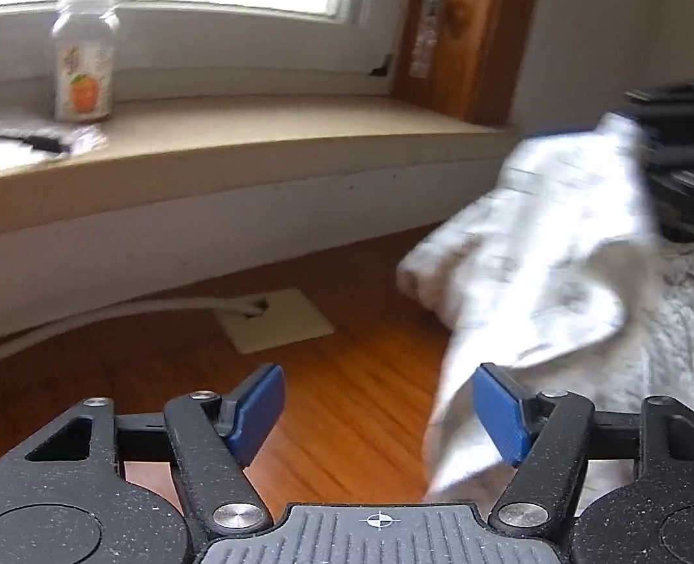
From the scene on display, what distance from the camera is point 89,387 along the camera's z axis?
243 millimetres

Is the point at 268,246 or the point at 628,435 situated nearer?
the point at 628,435

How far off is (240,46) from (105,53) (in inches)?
5.68

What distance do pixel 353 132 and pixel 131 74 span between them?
0.580 ft

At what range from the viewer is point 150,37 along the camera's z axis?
31.5cm

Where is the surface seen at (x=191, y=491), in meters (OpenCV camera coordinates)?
(-0.025, 0.034, 0.071)

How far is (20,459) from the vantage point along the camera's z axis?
7.1 centimetres

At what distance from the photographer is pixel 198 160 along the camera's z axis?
254 mm

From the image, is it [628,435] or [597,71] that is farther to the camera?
[597,71]

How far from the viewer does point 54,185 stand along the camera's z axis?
7.98 inches

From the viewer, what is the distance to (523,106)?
1.716 ft

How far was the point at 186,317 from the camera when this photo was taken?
313 mm

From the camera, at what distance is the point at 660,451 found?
6.9 cm

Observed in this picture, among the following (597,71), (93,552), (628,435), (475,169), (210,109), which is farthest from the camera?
(597,71)

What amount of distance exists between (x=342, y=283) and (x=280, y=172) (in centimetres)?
11.7

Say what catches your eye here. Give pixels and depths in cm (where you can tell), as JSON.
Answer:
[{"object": "wooden floor", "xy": [357, 383], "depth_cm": 29.1}, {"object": "white patterned garment", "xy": [552, 265]}, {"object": "pale sill", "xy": [253, 142], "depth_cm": 27.5}]

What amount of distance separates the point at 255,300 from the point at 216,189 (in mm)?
99

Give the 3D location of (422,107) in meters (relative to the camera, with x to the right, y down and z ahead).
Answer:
(0.078, -0.183, 0.487)
